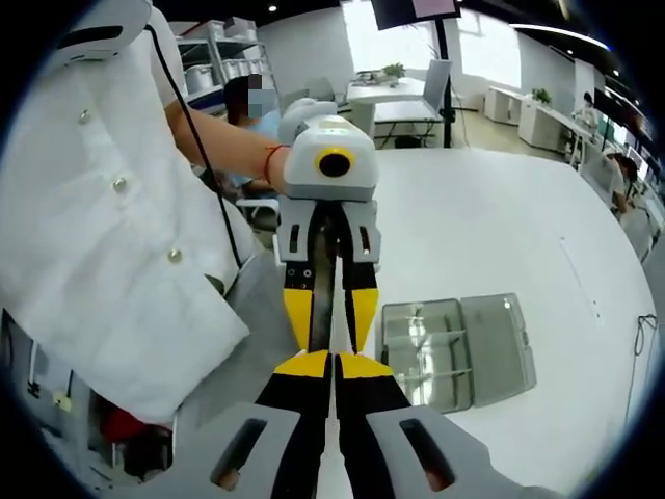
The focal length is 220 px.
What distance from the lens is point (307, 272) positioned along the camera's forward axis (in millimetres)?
160

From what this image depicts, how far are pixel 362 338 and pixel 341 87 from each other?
435.1 cm

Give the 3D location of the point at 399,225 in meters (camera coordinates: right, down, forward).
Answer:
(0.143, -0.063, 0.458)

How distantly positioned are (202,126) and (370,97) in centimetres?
199.1

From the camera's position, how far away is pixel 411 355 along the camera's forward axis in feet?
0.92

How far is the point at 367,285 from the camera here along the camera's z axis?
160 millimetres

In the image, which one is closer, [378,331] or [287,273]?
[287,273]

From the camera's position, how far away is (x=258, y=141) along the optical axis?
264 millimetres

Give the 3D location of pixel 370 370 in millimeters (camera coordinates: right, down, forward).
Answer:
(16, 52, 87)

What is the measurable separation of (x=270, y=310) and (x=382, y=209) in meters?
0.35

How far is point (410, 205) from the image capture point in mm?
494

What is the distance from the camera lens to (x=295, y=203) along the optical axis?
183 mm

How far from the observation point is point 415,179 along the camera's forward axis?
0.56 metres

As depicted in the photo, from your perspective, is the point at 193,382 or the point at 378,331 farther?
the point at 378,331

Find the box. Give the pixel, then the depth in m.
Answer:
(457, 348), 0.256 m

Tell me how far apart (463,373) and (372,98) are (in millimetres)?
2184

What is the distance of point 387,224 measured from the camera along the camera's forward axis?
1.536 ft

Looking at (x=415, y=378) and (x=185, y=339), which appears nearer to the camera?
(x=185, y=339)
